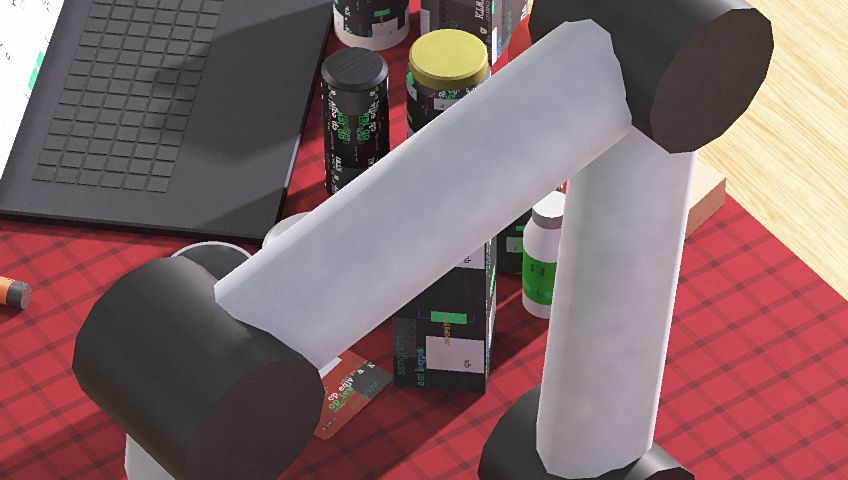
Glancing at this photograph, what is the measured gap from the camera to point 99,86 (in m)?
2.861

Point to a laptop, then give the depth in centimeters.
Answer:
(156, 112), 283.7 centimeters

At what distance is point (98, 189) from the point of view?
2.771 metres

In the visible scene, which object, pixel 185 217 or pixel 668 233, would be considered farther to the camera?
pixel 185 217

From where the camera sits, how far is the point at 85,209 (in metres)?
2.754

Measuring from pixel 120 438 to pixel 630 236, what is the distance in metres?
0.547

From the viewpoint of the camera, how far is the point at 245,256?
8.433ft

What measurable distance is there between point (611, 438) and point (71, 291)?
563 millimetres

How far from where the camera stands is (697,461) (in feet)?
8.412

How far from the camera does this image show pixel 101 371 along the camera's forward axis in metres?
2.054

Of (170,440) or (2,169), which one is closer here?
(170,440)

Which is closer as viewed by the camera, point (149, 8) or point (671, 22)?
point (671, 22)

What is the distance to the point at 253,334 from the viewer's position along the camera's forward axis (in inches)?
80.02

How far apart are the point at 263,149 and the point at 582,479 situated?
0.566 metres

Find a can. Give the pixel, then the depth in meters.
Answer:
[354, 114], 2.693 meters

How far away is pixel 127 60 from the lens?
288.5cm

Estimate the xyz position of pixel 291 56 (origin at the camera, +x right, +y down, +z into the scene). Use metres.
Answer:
(-0.113, -0.156, 2.889)

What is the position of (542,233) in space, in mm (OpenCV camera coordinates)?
(91, -5, 2621)

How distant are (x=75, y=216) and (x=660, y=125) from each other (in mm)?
768
